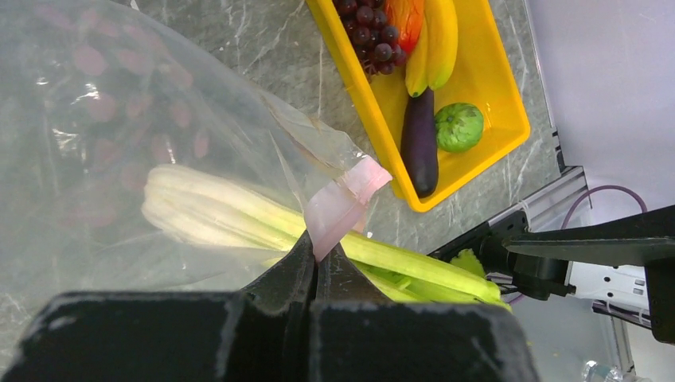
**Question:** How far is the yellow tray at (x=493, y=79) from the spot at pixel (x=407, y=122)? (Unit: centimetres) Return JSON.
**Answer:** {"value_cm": 16.6}

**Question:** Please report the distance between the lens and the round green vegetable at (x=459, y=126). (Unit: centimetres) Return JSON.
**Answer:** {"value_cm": 46.8}

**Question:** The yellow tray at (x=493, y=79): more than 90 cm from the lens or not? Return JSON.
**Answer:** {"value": false}

